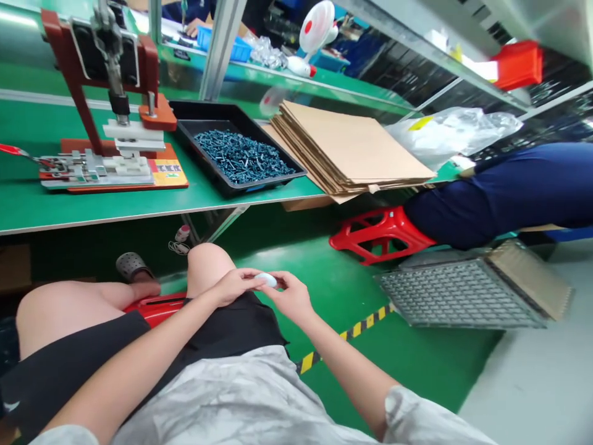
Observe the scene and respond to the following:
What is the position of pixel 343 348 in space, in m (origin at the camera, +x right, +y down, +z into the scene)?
(0.074, 0.290, 0.381)

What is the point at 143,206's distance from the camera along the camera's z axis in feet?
0.982

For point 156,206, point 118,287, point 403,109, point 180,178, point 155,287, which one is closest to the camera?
point 156,206

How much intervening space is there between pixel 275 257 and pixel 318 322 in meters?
1.051

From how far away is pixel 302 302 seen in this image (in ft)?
1.319

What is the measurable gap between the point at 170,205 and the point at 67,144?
23.8 cm

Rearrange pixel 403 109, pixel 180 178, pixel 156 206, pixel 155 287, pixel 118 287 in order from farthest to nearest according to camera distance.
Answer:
pixel 403 109
pixel 155 287
pixel 118 287
pixel 180 178
pixel 156 206

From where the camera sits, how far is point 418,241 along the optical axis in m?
1.522

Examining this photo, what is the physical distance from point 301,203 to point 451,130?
0.793m

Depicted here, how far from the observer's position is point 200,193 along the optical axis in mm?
374

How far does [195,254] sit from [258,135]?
49.8 cm

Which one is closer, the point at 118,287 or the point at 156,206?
the point at 156,206

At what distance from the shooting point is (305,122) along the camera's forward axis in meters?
0.672

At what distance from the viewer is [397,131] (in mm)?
1112

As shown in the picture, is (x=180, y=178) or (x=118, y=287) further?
(x=118, y=287)

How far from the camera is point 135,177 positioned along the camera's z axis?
0.282 metres

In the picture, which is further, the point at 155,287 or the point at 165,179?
the point at 155,287

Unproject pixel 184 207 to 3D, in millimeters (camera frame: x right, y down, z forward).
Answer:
(-223, -43, 348)

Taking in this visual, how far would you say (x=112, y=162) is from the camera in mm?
251

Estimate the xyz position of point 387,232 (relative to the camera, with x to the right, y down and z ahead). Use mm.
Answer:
(557, 83, 1536)

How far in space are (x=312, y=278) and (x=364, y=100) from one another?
171.6cm

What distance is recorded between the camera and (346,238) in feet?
5.390

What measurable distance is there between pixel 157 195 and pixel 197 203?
83 mm
